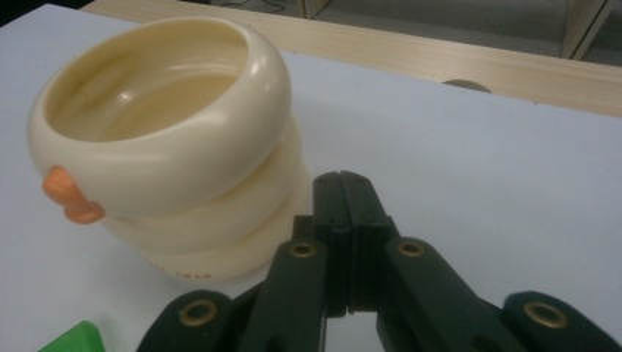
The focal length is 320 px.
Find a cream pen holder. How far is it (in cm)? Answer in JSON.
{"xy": [165, 137], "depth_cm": 8.9}
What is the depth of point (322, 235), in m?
0.08
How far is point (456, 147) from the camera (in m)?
0.21
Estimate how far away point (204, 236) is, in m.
0.13
